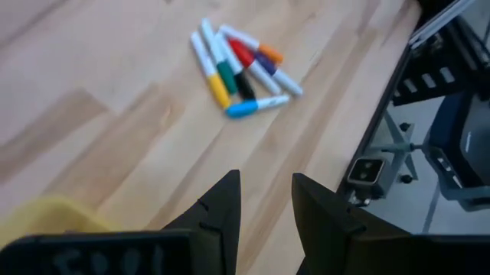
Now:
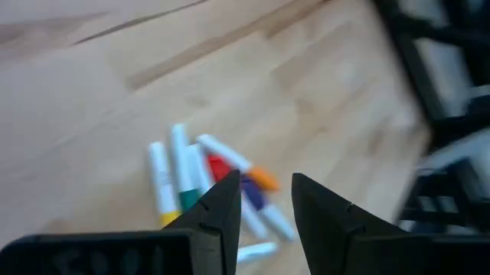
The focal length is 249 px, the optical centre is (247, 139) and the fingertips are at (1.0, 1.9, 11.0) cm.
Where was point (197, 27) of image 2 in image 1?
out of view
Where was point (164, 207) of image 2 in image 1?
[209, 71]
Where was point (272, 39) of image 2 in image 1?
out of view
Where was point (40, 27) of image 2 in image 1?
out of view
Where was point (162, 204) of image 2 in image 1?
[207, 70]
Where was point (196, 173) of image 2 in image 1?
[224, 51]
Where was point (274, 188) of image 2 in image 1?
[281, 59]
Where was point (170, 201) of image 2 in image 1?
[211, 68]
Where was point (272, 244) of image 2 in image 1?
[286, 96]
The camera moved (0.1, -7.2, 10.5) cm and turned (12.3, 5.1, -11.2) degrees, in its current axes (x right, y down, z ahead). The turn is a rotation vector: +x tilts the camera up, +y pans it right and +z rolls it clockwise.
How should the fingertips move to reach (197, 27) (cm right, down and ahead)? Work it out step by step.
In image 1: out of view, so can't triangulate
Depth ≈ 22.0 cm
Right of the camera = (x - centre x) × depth / focal length = (197 - 247) × 22.0 / 249 = -4.4 cm
Down from the camera = (y - centre y) × depth / focal length = (27 - 139) × 22.0 / 249 = -9.9 cm
Offset = (right, down, depth) - fingertips = (-4.4, -9.9, 22.0) - (1.0, 1.9, 11.0) = (-5.4, -11.8, 11.0) cm
If I closed now, would that point be between the fingertips? no
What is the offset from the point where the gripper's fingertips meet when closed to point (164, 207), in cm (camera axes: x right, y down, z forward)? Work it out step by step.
In image 1: (209, 71)
Lens distortion: small
Corrected for the turn = (209, 71) rotated by (-12.3, -5.1, 11.2) degrees = (196, 117)
Parallax in y = 117 - 207 = -90 px
Pixels from centre = 117 - 139 = -22 px
Depth = (focal length × move down - pixels from centre × move ahead) / parallax = (249 × (-7.2) - (-22) × 10.5) / (-90) = (-1792.8 - (-231)) / (-90) = -1561.8 / (-90) = 17.4 cm
Right of the camera = (x - centre x) × depth / focal length = (164 - 247) × 17.4 / 249 = -5.8 cm
Down from the camera = (y - centre y) × depth / focal length = (207 - 139) × 17.4 / 249 = 4.8 cm
Offset = (right, down, depth) - fingertips = (-5.8, 4.8, 17.4) - (1.0, 1.9, 11.0) = (-6.8, 2.9, 6.4) cm
If I closed now, would that point be between the fingertips? no
